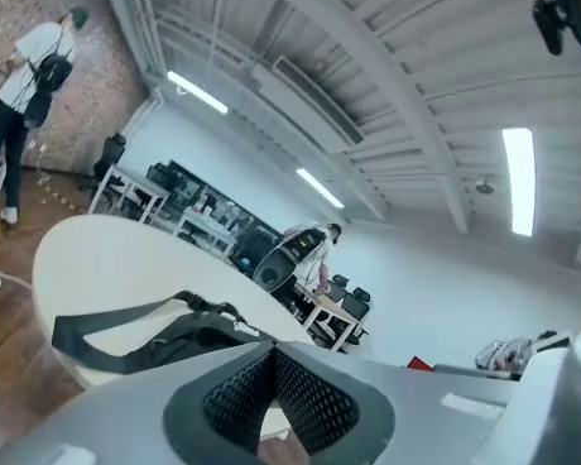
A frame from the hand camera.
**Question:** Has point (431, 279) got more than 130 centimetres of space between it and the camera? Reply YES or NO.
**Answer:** YES

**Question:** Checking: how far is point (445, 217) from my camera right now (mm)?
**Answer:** Depth: 2940 millimetres.

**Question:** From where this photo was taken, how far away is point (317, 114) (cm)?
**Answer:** That's 229 centimetres.

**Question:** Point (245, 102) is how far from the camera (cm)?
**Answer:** 345 centimetres from the camera.

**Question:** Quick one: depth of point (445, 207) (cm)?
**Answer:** I'd estimate 280 centimetres.

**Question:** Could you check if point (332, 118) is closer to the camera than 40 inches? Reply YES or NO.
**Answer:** NO

